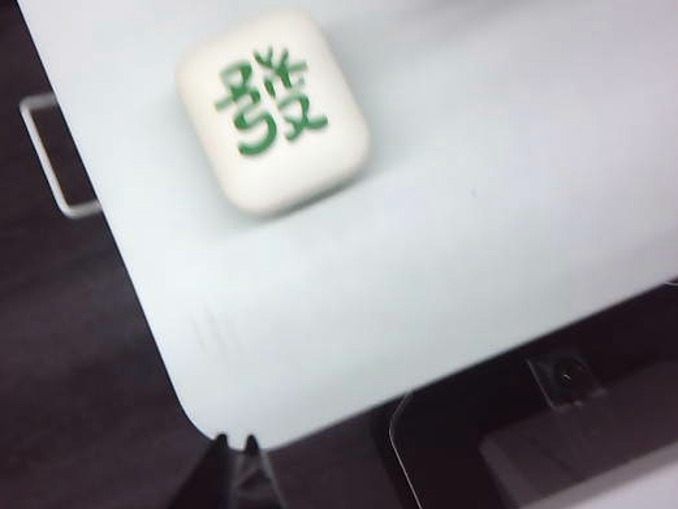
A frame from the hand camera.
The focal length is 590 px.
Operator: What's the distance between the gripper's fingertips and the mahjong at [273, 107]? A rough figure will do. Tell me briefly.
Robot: Around 23 centimetres, I'd say.
